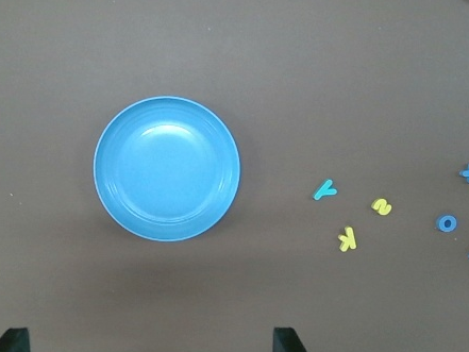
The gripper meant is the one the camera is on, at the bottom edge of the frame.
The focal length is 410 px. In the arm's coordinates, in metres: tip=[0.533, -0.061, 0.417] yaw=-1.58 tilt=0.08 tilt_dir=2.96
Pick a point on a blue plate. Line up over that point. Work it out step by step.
Blue plate: at (167, 155)
Spot straight below the gripper: (175, 174)
Offset right in the picture ≈ -0.010 m
Offset up in the picture ≈ 0.026 m
Picture right, in the arm's axes = (cos(yaw), sin(yaw)) = (cos(-1.58), sin(-1.58)) = (-0.009, -1.000)
Picture up, in the arm's axes = (-sin(yaw), cos(yaw)) = (1.000, -0.009)
Move = offset right · picture right + offset up · picture up = -0.010 · (-0.009, -1.000) + 0.026 · (1.000, -0.009) = (0.026, 0.010) m
Goal = tip + move = (0.533, -0.061) + (0.026, 0.010) = (0.559, -0.051) m
Distance to move = √(0.026² + 0.010²) = 0.028 m
Already lined up (within 0.02 m)? 0.028 ≥ 0.02, so no
